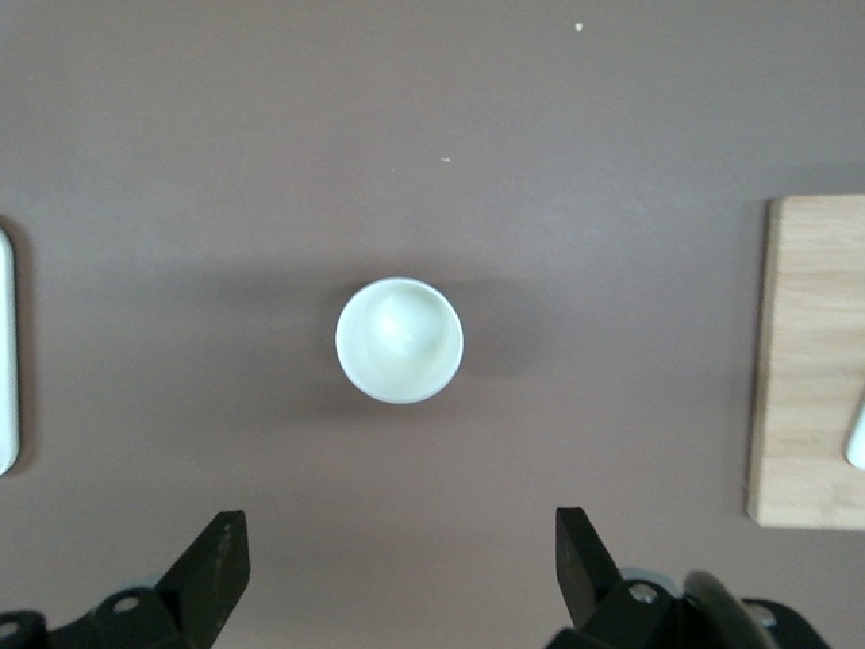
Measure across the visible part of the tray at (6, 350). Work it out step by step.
Physical span: about 18.7 cm
Edge pixels: (9, 241), (9, 467)
Span in the image = 467 - 241 = 226 px
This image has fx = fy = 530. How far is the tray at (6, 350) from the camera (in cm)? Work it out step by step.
Depth = focal length * physical span / span in the image = 530 * 18.7 / 226 = 43.9 cm
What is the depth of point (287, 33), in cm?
37.6
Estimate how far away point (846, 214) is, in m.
0.351
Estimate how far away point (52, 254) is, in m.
0.412
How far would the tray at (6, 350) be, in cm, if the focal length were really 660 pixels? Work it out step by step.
Depth = focal length * physical span / span in the image = 660 * 18.7 / 226 = 54.6 cm
